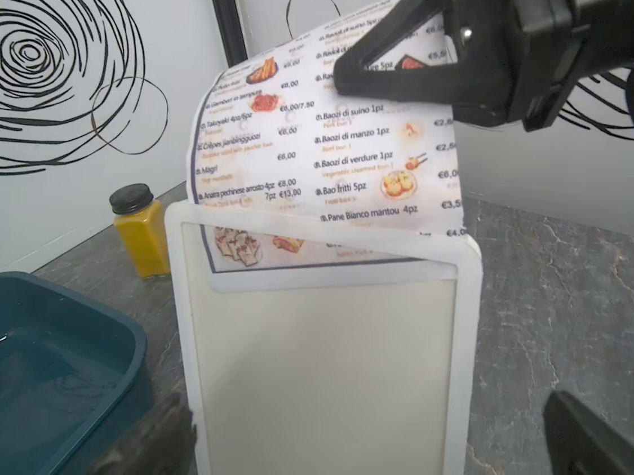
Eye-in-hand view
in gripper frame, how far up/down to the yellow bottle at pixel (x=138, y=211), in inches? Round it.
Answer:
5 inches down
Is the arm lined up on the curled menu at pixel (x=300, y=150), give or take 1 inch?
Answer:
no
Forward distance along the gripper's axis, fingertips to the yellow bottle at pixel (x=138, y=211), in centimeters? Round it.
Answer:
roughly 31 centimeters
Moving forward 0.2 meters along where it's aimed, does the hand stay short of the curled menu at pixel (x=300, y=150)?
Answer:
no
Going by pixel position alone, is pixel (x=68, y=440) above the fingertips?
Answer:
no
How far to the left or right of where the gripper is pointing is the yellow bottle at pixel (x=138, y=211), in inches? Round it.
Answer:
10 inches to the left
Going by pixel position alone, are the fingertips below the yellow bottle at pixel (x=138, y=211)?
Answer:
yes
